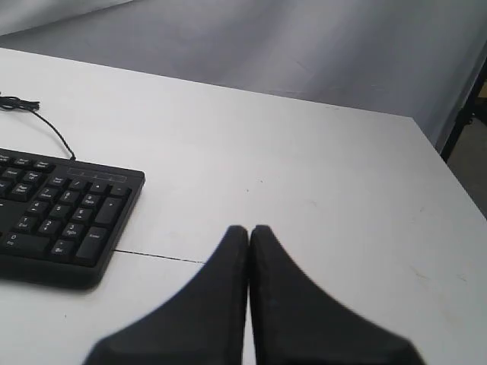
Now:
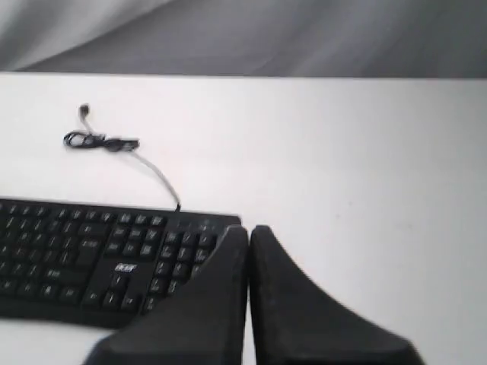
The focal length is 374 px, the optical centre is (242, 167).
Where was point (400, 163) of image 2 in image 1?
[310, 159]
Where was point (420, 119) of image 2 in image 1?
[329, 132]
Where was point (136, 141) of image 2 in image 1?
[36, 103]
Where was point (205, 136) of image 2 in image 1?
[118, 113]
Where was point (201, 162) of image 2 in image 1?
[108, 132]
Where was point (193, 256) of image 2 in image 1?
[80, 200]
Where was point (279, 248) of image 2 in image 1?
on the gripper
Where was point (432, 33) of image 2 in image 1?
[342, 88]
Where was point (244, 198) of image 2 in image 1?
[151, 166]
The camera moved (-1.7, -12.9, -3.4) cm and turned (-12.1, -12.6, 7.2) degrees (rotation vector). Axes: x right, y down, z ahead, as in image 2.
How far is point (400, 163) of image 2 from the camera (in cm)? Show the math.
In image 1: (310, 159)
Lens distortion: small
Without the rotation = (310, 159) rotated by (12.1, 12.6, -7.2) degrees = (397, 60)
Parallax in y = 60 - 163 = -103 px
Pixels from centre = 60 - 167 = -107 px
Depth = (focal length * move down - pixels from centre * move ahead) / parallax = (374 * (-12.9) - (-107) * (-3.4)) / (-103) = (-4824.6 - 363.8) / (-103) = -5188.4 / (-103) = 50.4 cm
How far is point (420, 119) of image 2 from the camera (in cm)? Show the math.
In image 1: (329, 132)
Lens distortion: small
Without the rotation = (329, 132) rotated by (12.1, 12.6, -7.2) degrees = (418, 25)
Parallax in y = 25 - 119 = -94 px
Pixels from centre = 25 - 167 = -142 px
Depth = (focal length * move down - pixels from centre * move ahead) / parallax = (374 * (-12.9) - (-142) * (-3.4)) / (-94) = (-4824.6 - 482.8) / (-94) = -5307.4 / (-94) = 56.5 cm
